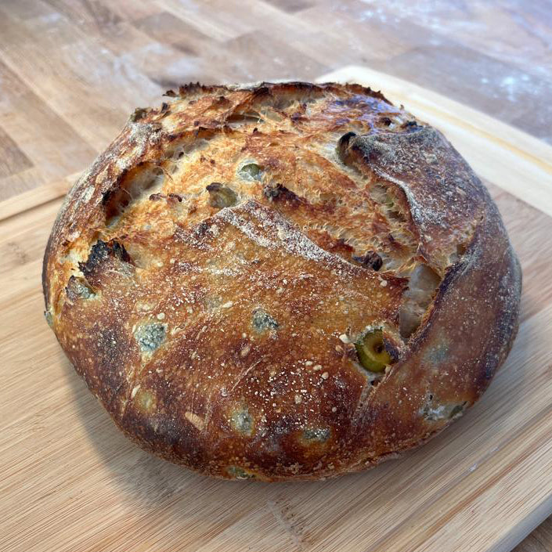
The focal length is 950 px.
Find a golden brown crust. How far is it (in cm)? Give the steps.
Location: (282, 278)
Opposite edges: (43, 270), (517, 290)
Size in pixels = sqrt((517 - 43)^2 + (290 - 270)^2) = 474 px
Real size ≈ 22.1 cm
Depth = focal length * real size / size in pixels = 950 * 22.1 / 474 = 44.3 cm
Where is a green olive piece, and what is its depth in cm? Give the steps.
Location: (373, 351)
Opposite edges: (368, 332), (377, 371)
Size in pixels = sqrt((377 - 368)^2 + (371 - 332)^2) = 40 px
Real size ≈ 1.8 cm
Depth = focal length * real size / size in pixels = 950 * 1.8 / 40 = 42.8 cm
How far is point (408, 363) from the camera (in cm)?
42.5
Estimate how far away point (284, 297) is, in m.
0.43
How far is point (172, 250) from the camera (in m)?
0.44
